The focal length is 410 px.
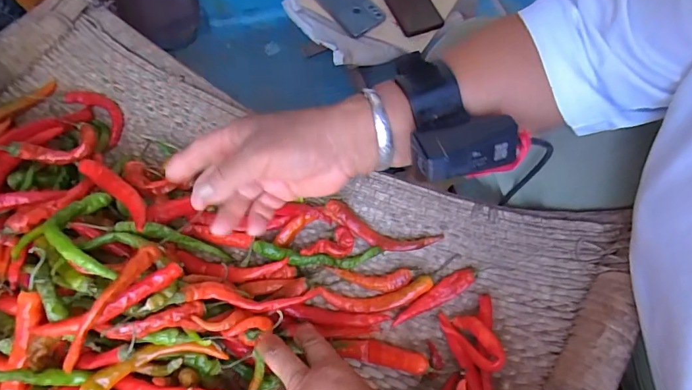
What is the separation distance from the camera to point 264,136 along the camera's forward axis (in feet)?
0.878

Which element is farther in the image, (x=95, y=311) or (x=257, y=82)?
(x=257, y=82)

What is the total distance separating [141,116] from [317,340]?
12.07 inches

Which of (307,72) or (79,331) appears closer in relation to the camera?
(79,331)

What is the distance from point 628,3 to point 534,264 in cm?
20.5

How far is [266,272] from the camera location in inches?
14.77

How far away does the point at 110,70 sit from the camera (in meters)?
0.475

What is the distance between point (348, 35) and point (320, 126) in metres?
0.540

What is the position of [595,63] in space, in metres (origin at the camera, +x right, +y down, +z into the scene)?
(0.169, -0.089, 0.271)

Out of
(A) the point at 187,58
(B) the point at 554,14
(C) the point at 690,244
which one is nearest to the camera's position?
(C) the point at 690,244

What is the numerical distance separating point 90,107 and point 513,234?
0.445m

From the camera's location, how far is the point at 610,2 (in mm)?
260

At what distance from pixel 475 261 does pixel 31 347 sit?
354 millimetres

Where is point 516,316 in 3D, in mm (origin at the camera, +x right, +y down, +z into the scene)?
(144, 102, 337)

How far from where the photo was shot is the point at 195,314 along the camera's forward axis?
0.331 metres

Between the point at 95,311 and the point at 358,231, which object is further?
the point at 358,231

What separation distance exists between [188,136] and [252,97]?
554 mm

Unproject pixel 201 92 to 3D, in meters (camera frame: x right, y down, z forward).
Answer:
(-0.153, -0.109, 0.458)

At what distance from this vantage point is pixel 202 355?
338mm

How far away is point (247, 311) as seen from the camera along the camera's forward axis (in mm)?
341

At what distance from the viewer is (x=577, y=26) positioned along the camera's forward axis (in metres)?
0.273

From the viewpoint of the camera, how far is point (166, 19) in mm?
885

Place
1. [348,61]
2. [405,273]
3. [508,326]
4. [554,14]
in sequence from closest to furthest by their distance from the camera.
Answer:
[554,14] → [508,326] → [405,273] → [348,61]
